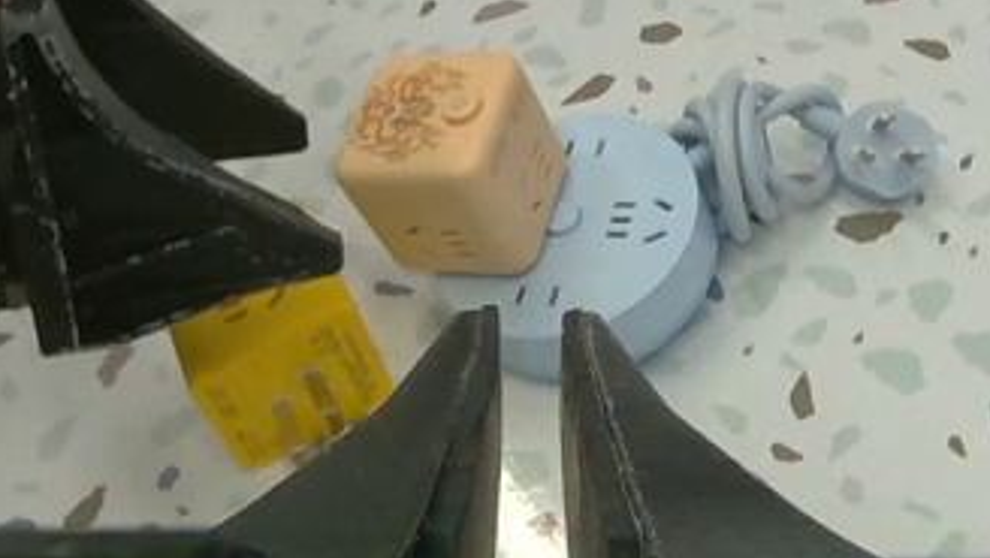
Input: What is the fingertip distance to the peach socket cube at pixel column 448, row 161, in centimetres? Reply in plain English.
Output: From the end effector fingertips to the peach socket cube at pixel column 448, row 161 it is 22.9 cm.
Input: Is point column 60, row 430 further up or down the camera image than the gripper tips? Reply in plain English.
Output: Point column 60, row 430 is further down in the camera image.
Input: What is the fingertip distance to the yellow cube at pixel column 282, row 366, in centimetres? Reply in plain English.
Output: From the end effector fingertips to the yellow cube at pixel column 282, row 366 it is 25.6 cm.
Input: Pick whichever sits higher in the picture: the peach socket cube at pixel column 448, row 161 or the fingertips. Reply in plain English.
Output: The peach socket cube at pixel column 448, row 161 is higher in the picture.
